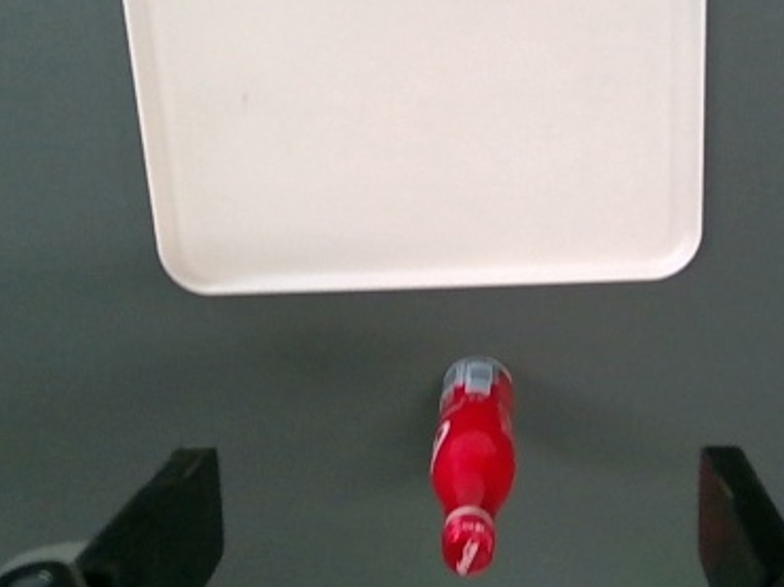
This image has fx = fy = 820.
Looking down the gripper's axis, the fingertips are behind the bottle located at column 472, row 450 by 32.1 centimeters.
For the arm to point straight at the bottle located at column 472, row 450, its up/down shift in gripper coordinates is 15.2 centimeters down.
